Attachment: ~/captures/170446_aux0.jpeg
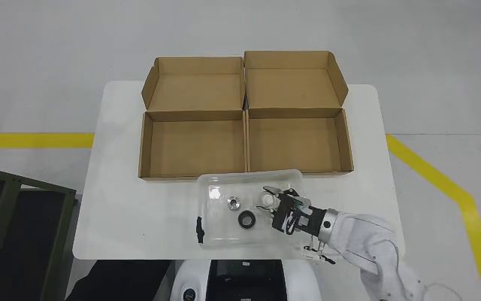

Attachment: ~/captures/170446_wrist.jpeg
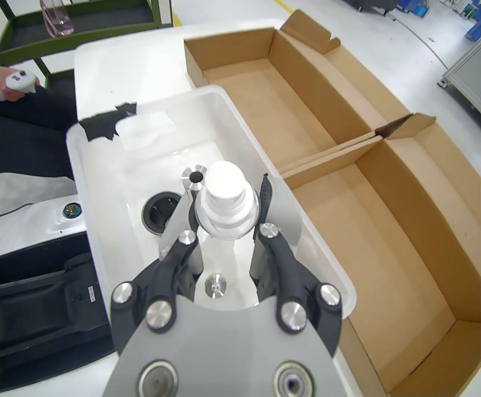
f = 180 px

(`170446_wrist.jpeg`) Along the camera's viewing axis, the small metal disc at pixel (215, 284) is 24 centimetres out.
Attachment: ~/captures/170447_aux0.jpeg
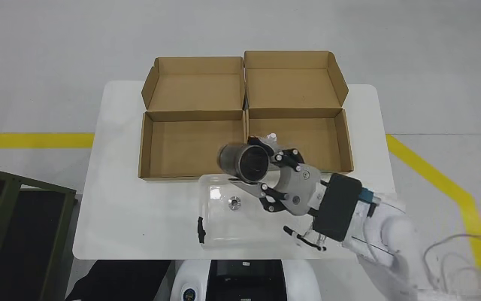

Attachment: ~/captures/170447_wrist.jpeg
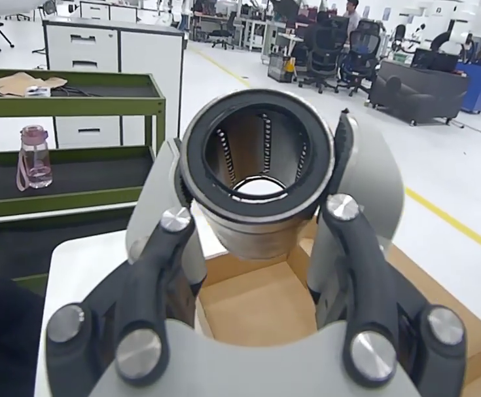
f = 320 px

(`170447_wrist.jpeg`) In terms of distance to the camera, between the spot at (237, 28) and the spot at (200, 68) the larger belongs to the spot at (237, 28).
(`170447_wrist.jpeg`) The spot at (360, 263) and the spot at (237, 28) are 654 centimetres apart.
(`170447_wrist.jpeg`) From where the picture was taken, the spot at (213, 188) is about 11 centimetres away.
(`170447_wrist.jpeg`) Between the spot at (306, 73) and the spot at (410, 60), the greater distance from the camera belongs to the spot at (306, 73).
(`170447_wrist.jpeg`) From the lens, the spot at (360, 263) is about 8 centimetres away.
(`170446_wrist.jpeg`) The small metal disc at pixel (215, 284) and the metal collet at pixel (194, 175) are 15 centimetres apart.
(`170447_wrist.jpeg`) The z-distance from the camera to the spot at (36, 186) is 112 centimetres.
